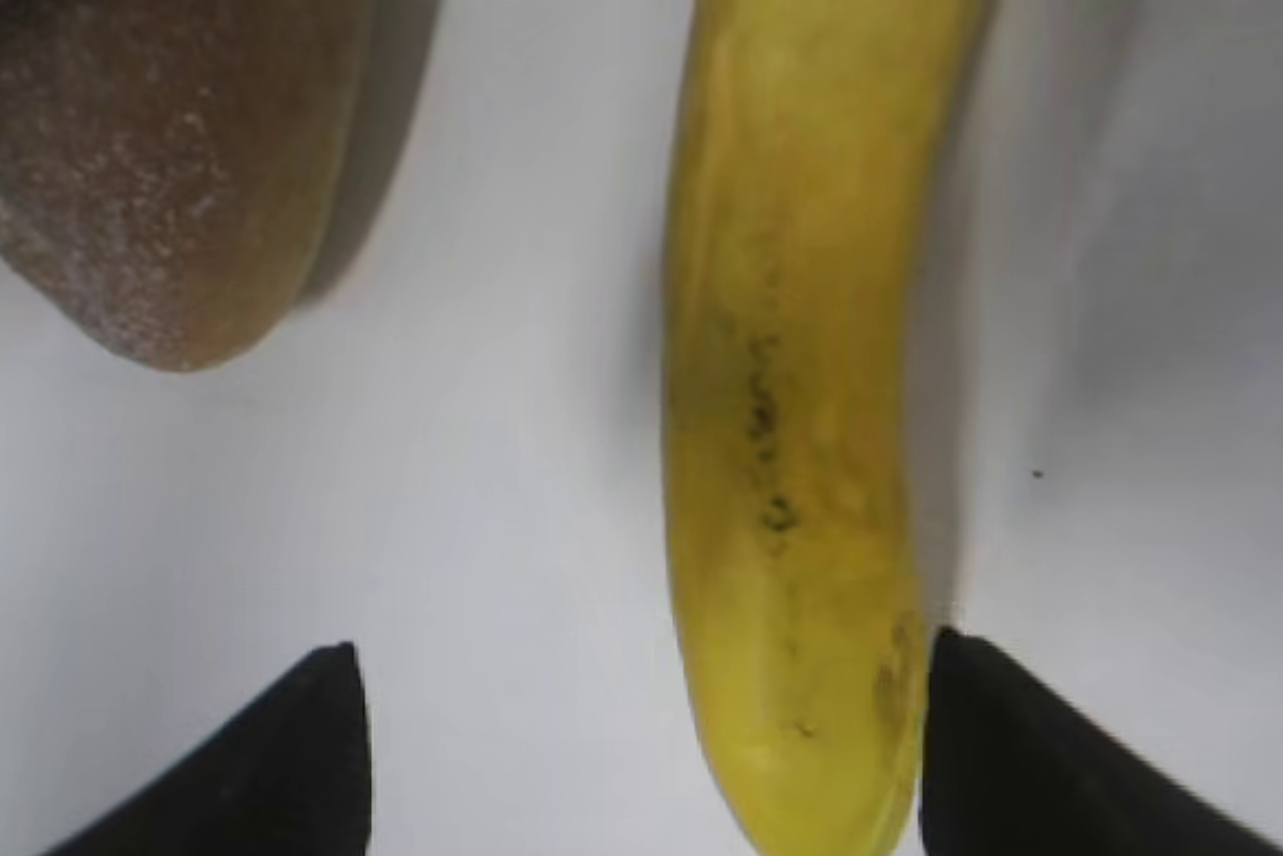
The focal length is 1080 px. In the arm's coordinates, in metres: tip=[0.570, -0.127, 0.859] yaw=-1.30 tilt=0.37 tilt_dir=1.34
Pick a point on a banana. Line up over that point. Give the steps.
Banana: at (804, 443)
Going straight down, the gripper lands at: (711, 620)
Error right in the picture ≈ 0.012 m
Error up in the picture ≈ 0.027 m
Picture right, in the arm's axes = (cos(yaw), sin(yaw)) = (cos(-1.30), sin(-1.30)) = (0.267, -0.964)
Picture up, in the arm's axes = (-sin(yaw), cos(yaw)) = (0.964, 0.267)
Move = error right × picture right + error up × picture up = 0.012 × (0.267, -0.964) + 0.027 × (0.964, 0.267) = (0.029, -0.004) m
Target = tip + move = (0.570, -0.127) + (0.029, -0.004) = (0.599, -0.131) m
Length of the move = √(0.029² + (-0.004)²) = 0.029 m
Already lined up (within 0.02 m)? 0.029 ≥ 0.02, so no
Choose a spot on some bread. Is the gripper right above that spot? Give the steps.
Bread: at (164, 180)
Going straight down, the gripper lands at: (711, 620)
Error right in the picture ≈ -0.072 m
Error up in the picture ≈ 0.058 m
Picture right, in the arm's axes = (cos(yaw), sin(yaw)) = (cos(-1.30), sin(-1.30)) = (0.267, -0.964)
Picture up, in the arm's axes = (-sin(yaw), cos(yaw)) = (0.964, 0.267)
Move = error right × picture right + error up × picture up = -0.072 × (0.267, -0.964) + 0.058 × (0.964, 0.267) = (0.037, 0.085) m
Target = tip + move = (0.570, -0.127) + (0.037, 0.085) = (0.607, -0.042) m
Length of the move = √(0.037² + 0.085²) = 0.093 m
Lined up (within 0.02 m)? 0.093 ≥ 0.02, so no
